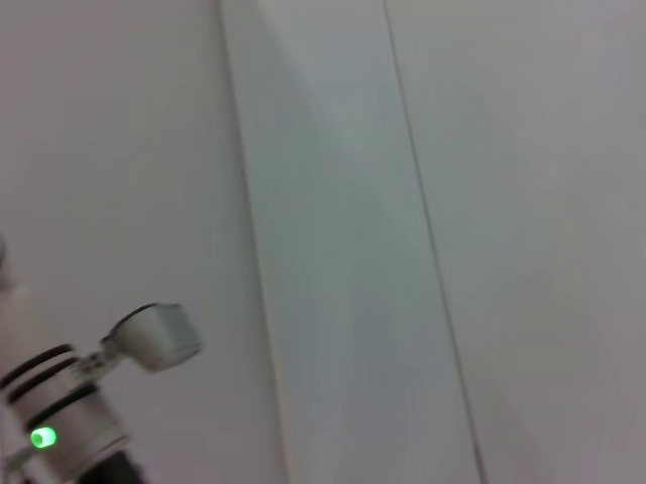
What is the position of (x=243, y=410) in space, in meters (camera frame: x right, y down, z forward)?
(-0.138, 0.268, 0.984)

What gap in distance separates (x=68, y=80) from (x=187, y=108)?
19.4 centimetres

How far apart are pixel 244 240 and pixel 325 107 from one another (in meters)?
0.298

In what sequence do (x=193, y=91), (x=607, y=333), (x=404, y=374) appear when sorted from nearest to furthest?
1. (x=607, y=333)
2. (x=404, y=374)
3. (x=193, y=91)

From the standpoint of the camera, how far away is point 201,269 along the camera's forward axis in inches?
39.25

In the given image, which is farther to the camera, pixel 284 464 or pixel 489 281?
pixel 284 464

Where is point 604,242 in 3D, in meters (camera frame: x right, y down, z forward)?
(0.231, -0.001, 0.520)

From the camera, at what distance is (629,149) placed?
0.500m

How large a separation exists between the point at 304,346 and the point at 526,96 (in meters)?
0.528

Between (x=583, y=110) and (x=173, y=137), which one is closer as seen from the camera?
(x=583, y=110)

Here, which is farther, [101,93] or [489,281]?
[101,93]

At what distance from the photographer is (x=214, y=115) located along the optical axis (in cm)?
108.5

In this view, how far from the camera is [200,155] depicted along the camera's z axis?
1.045m

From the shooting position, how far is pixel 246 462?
3.163 ft

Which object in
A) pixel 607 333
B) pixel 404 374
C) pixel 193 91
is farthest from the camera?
pixel 193 91

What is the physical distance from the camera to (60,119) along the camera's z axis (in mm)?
903

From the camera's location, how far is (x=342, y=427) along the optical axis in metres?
0.866

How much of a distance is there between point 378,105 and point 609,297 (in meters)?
0.387

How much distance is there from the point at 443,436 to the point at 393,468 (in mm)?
113

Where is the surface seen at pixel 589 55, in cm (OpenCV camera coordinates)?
(22.3, -16.2, 52.9)

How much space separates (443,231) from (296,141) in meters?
0.362

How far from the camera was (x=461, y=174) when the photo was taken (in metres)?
0.659

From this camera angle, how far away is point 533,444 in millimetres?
586
